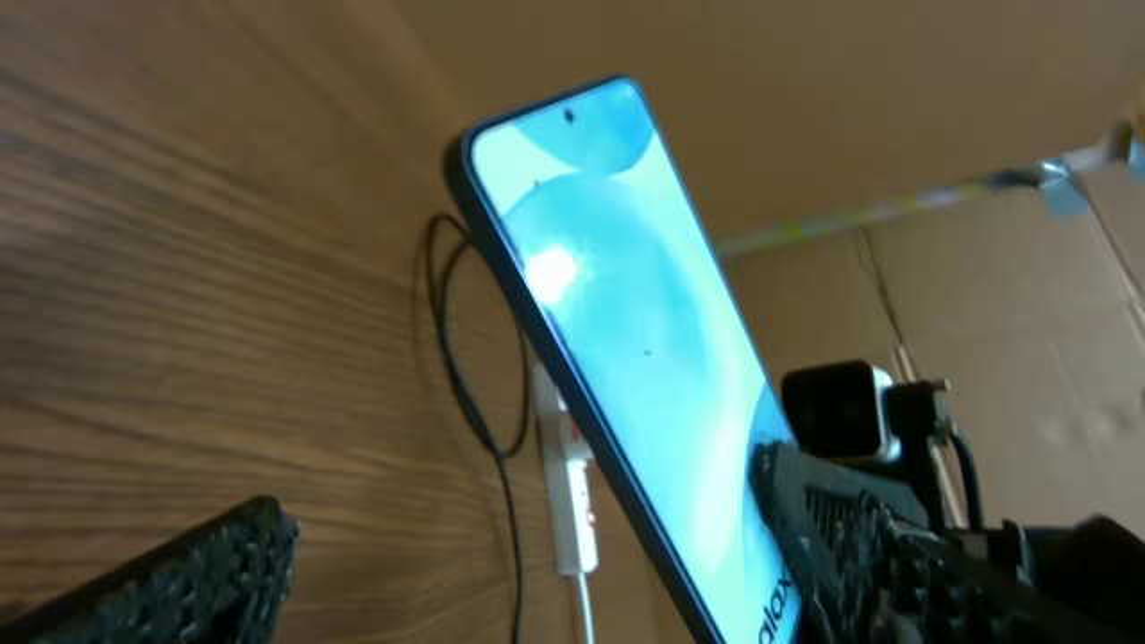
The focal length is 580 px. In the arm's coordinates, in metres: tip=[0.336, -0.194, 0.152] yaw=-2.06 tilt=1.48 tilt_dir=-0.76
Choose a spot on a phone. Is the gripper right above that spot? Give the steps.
Phone: pixel (569, 195)
Where the gripper would land: left of the image
Error right in the image ≈ -0.024 m (measured in the arm's xy plane; from this camera angle, the point appears right of the landing spot)
Error up in the image ≈ 0.062 m
Image right, in the arm's axes = (cos(yaw), sin(yaw)) = (cos(-2.06), sin(-2.06)) = (-0.470, -0.883)
Image up, in the arm's axes = (-sin(yaw), cos(yaw)) = (0.883, -0.470)
Move = error right × image right + error up × image up = -0.024 × (-0.470, -0.883) + 0.062 × (0.883, -0.470) = (0.066, -0.008) m
Target = tip + move = (0.336, -0.194) + (0.066, -0.008) = (0.402, -0.202) m
Length of the move = √(0.066² + (-0.008)²) = 0.066 m
Lined up (within 0.02 m)? 0.066 ≥ 0.02, so no
